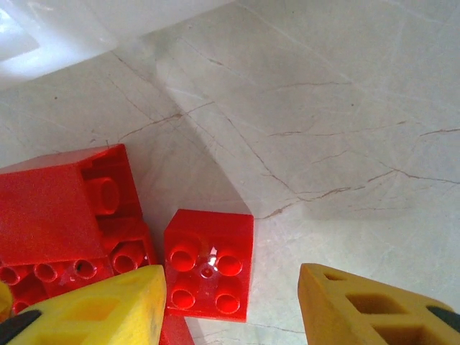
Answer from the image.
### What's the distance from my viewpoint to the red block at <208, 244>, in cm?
10.0cm, roughly.

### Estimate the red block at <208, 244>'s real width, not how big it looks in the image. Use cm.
Maybe 3.1cm.

